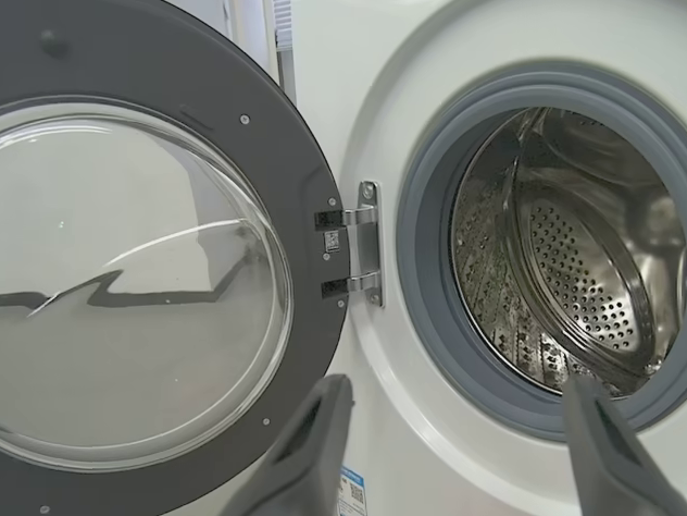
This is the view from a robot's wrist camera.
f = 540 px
Could you estimate how far point (519, 461) is from the camera?
1) 14.1 inches
2) 19.8 inches
Answer: 2) 19.8 inches
How far is point (100, 163) located from point (519, 461)?
1) 8.2 inches
2) 37.7 inches
3) 3.9 inches
4) 17.6 inches
Answer: 4) 17.6 inches
I want to know how far point (41, 236) is from the camera.
1) 16.4 inches
2) 27.8 inches
Answer: 1) 16.4 inches
How much farther from the viewer is point (381, 379) than point (679, 156)?
1) 10.7 inches
2) 20.3 inches
3) 38.5 inches
Answer: 1) 10.7 inches
Along the viewing direction, how far away is point (441, 20)?
1) 17.5 inches
2) 11.3 inches
Answer: 1) 17.5 inches
